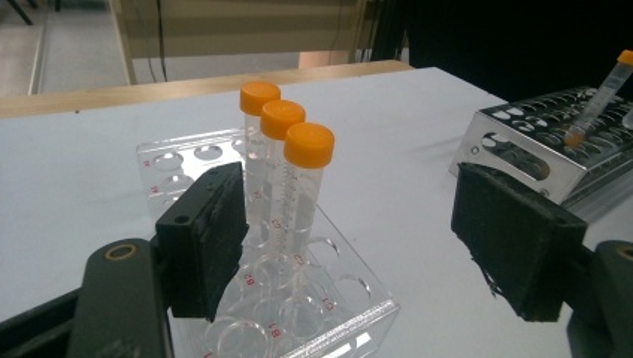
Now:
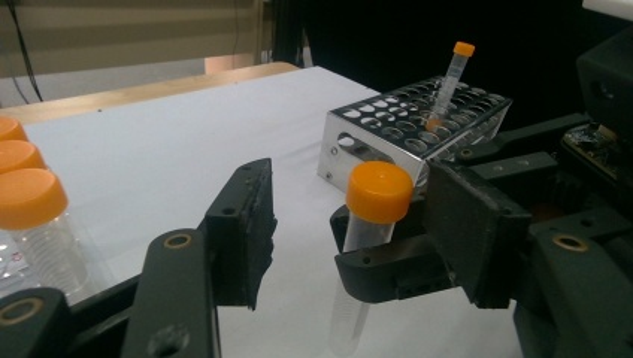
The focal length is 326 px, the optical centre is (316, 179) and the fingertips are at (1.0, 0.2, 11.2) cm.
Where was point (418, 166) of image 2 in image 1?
[581, 174]
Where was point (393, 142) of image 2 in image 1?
[551, 147]
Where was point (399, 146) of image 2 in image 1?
[557, 152]
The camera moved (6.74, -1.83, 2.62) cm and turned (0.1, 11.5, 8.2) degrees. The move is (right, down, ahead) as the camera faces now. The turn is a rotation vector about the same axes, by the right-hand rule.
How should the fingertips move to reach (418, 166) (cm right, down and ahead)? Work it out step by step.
In image 1: (581, 174)
Lens distortion: small
Corrected for the turn = (581, 174) rotated by (-0.1, -11.5, -8.2) degrees = (484, 146)
Shift in x = 484 - 418 = 66 px
Pixels from centre = 484 - 316 = 168 px
Depth = (focal length · move right - pixels from centre · move ahead) / shift = (326 · 6.74 - 168 · 2.62) / 66 = (2197.24 - 440.16) / 66 = 1757.08 / 66 = 26.6 cm
Right of the camera = (x - centre x) · depth / focal length = (418 - 316) · 26.6 / 326 = 8.3 cm
Down from the camera = (y - centre y) · depth / focal length = (166 - 179) · 26.6 / 326 = -1.1 cm
Offset = (right, down, depth) - fingertips = (8.3, -1.1, 26.6) - (1.0, 0.2, 11.2) = (7.3, -1.3, 15.4) cm
Would closing now pinch that exact spot? no
